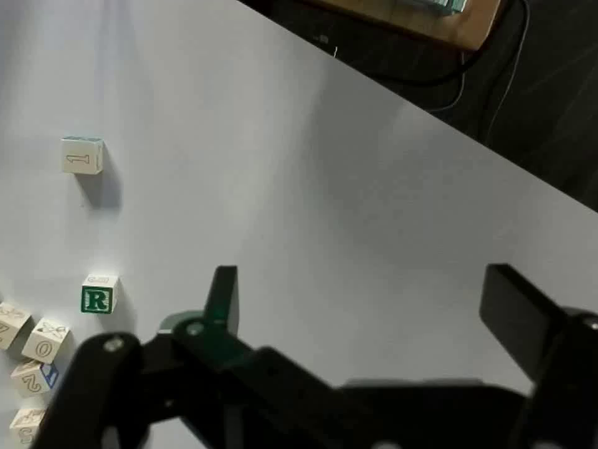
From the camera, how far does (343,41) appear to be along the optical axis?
4.286ft

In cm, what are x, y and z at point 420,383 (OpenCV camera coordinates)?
(15.2, 19.9, 58.0)

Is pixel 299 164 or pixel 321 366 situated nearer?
pixel 299 164

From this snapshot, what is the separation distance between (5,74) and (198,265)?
10.16 inches

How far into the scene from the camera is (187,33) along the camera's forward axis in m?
0.429

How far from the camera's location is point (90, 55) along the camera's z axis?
16.48 inches

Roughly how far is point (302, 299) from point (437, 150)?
8.73 inches

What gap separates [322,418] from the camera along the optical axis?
7.8cm

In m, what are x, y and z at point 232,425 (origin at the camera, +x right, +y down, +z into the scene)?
(-0.014, 0.043, 0.097)

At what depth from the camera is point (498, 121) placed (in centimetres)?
142.2

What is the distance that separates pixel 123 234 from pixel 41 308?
0.121 m

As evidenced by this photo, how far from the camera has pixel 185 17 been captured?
42.5 cm

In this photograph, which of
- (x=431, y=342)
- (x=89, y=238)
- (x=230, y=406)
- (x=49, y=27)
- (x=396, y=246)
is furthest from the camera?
(x=431, y=342)

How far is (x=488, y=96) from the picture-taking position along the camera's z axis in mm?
1399

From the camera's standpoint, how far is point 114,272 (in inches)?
18.91

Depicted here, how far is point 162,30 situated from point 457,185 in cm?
34.6

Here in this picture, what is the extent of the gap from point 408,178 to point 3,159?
412 mm

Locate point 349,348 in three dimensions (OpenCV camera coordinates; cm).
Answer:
(6.0, 15.0, 55.3)

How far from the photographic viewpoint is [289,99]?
46.1cm

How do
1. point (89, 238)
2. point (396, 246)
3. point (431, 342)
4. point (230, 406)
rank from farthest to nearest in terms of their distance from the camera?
point (431, 342) > point (396, 246) > point (89, 238) > point (230, 406)

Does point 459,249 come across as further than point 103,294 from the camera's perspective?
Yes

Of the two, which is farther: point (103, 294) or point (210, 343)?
point (103, 294)

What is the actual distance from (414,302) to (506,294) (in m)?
0.414
